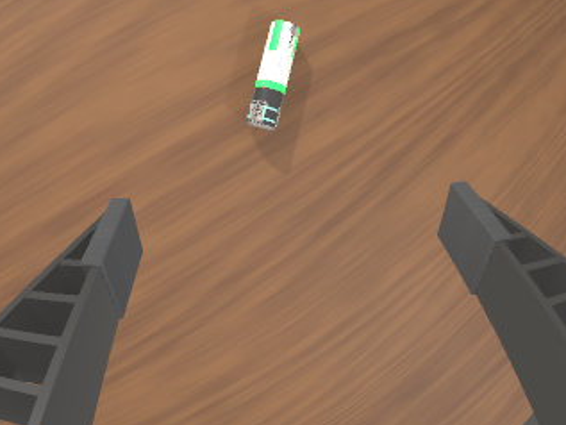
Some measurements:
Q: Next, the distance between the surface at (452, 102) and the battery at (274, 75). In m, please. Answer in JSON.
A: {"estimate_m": 0.159}
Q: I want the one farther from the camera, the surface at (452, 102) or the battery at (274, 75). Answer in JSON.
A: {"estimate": "surface at (452, 102)"}
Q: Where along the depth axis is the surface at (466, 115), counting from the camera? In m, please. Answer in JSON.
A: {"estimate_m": 0.289}
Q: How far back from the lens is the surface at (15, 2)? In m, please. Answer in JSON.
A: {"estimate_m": 0.168}
